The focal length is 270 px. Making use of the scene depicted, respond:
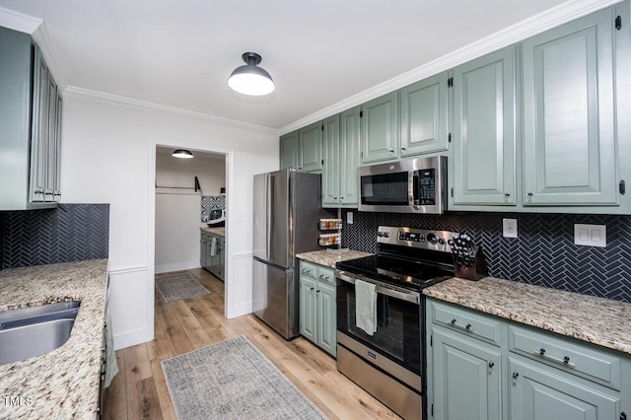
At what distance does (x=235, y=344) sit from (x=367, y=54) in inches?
111

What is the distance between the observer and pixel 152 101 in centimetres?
273

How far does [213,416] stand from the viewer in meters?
1.83

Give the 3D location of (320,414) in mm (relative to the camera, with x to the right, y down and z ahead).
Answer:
(36, 1368, 1836)

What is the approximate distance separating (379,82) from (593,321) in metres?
2.04

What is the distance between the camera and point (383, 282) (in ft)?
6.15

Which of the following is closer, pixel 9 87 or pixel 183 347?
pixel 9 87

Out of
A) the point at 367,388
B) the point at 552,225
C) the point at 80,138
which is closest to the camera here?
the point at 552,225

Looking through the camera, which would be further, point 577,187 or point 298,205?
point 298,205

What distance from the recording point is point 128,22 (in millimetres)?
1569

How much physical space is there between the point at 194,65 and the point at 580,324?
2.71 metres

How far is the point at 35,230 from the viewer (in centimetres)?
226

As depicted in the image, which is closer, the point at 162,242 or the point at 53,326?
the point at 53,326

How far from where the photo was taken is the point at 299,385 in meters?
2.14

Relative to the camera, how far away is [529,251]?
5.81 feet

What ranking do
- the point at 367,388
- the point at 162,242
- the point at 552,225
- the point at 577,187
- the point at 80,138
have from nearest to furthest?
the point at 577,187 < the point at 552,225 < the point at 367,388 < the point at 80,138 < the point at 162,242

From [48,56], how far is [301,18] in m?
1.71

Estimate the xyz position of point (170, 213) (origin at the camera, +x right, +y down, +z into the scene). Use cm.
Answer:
(-298, 7, 563)

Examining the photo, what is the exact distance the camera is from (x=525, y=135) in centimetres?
157

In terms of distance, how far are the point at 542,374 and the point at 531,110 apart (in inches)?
53.3

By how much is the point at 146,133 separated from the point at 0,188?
5.04ft

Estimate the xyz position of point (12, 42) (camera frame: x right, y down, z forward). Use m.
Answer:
(-1.64, -0.90, 1.48)

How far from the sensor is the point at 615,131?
1314mm
